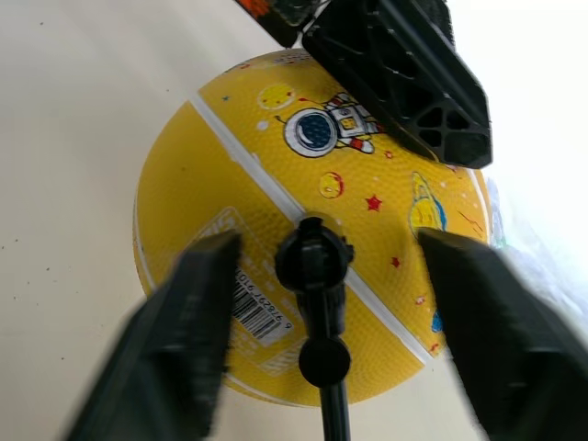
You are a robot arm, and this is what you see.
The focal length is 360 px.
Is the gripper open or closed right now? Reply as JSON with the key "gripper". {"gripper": "open"}
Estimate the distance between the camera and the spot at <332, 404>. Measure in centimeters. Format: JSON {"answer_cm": 9.5}
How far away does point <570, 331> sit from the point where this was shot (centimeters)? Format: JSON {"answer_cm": 6.3}
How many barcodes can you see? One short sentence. There is one barcode visible.
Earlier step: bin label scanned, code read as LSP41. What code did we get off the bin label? It was LSP41.
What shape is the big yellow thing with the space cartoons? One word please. Round
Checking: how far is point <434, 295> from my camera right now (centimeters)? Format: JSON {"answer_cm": 9.4}
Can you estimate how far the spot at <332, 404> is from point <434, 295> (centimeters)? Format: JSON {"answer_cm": 3.9}
